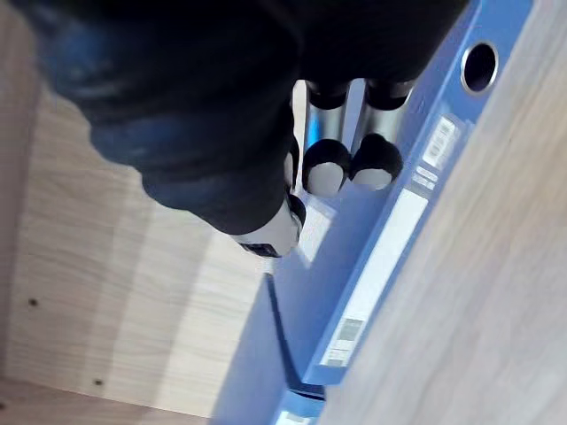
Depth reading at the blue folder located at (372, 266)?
19.2 cm.
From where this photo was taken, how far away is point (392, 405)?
16.8 cm.
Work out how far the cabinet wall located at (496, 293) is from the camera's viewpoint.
12.9 cm.
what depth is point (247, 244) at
9.4 cm.
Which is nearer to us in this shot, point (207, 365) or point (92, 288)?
Point (92, 288).
